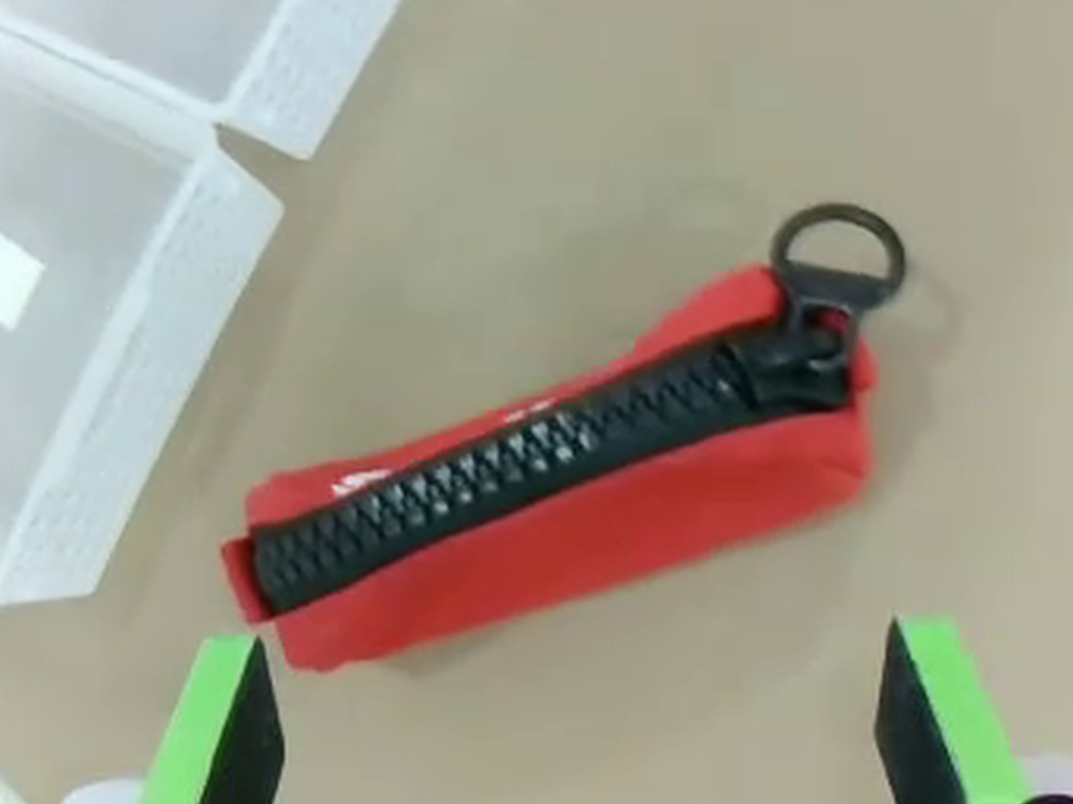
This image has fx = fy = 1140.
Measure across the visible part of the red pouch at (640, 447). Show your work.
Physical size ≈ 19.6 cm
Opposite edges: (276, 628), (856, 340)
Size in the image = √((856 − 276)² + (628 − 340)²) = 648 px
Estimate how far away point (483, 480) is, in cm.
31.3
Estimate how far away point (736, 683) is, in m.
0.379
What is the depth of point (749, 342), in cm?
31.3
